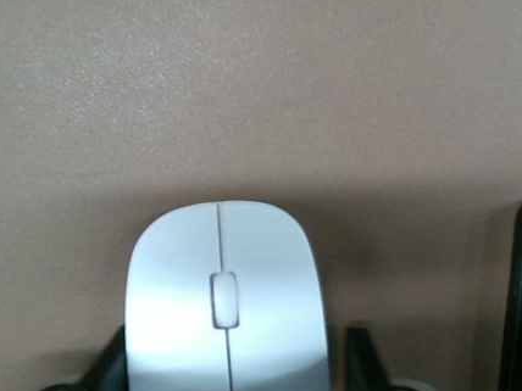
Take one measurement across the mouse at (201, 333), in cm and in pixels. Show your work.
Real size ≈ 5.3 cm
Edges: (126, 338), (325, 325)
Size in the image = √((325 − 126)² + (338 − 325)²) = 199 px
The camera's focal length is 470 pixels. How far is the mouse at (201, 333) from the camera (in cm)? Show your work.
Distance = focal length × real size / size in the image = 470 × 5.3 / 199 = 12.5 cm
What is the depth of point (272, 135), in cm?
15.2
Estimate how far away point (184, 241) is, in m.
0.13
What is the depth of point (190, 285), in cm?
12.8
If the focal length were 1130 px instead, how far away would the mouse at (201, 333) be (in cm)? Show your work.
Distance = focal length × real size / size in the image = 1130 × 5.3 / 199 = 30.1 cm
